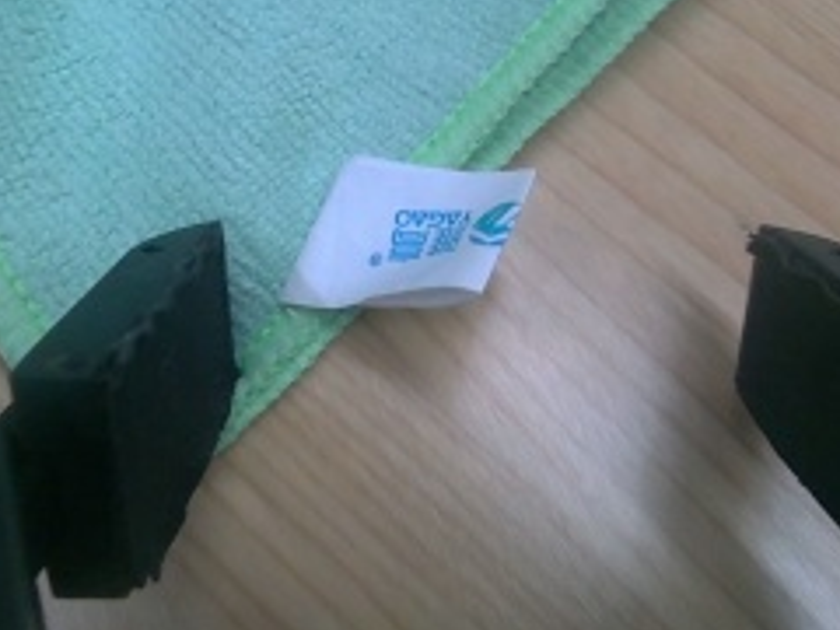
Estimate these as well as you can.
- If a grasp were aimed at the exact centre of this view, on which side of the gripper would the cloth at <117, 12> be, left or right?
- left
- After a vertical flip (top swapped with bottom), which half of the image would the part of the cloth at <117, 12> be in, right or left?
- left
